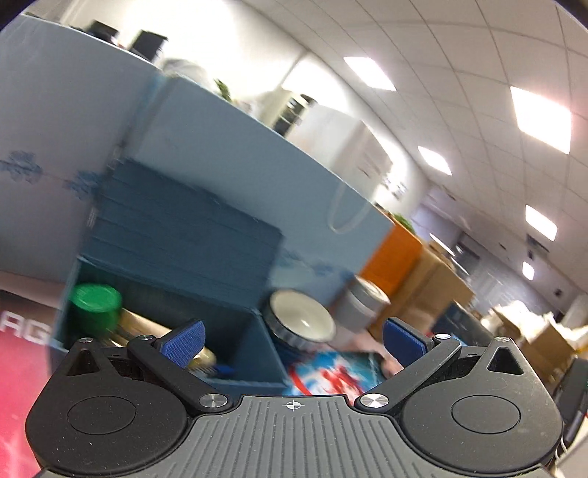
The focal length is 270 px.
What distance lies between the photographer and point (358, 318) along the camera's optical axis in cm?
51.8

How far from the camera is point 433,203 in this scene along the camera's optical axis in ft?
19.295

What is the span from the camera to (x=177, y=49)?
2532 millimetres

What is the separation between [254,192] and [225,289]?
0.368 ft

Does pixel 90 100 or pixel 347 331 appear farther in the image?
pixel 347 331

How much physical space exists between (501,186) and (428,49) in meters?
2.506

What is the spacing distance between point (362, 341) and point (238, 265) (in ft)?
1.558

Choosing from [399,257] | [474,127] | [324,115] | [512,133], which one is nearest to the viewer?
[324,115]

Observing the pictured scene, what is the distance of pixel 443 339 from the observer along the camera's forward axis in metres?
0.092

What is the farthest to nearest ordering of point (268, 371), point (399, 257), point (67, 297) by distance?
point (399, 257)
point (268, 371)
point (67, 297)

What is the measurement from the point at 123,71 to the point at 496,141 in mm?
3443

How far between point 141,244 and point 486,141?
359.8cm

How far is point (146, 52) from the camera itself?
2.233 m

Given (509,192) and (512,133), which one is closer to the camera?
(512,133)

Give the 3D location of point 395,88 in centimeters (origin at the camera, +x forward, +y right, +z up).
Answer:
(299.0, 133.2, 220.2)

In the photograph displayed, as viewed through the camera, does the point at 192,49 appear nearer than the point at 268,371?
No

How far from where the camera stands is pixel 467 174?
387.9 centimetres

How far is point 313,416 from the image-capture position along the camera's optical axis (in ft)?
0.184

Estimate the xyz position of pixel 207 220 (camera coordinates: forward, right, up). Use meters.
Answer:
(0.264, -0.088, 0.033)

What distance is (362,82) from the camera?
11.351 ft

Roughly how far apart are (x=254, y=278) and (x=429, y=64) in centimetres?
287.3

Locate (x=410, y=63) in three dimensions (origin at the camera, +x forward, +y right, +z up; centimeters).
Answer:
(219.2, 121.7, 200.7)

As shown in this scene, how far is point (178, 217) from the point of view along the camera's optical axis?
0.246m
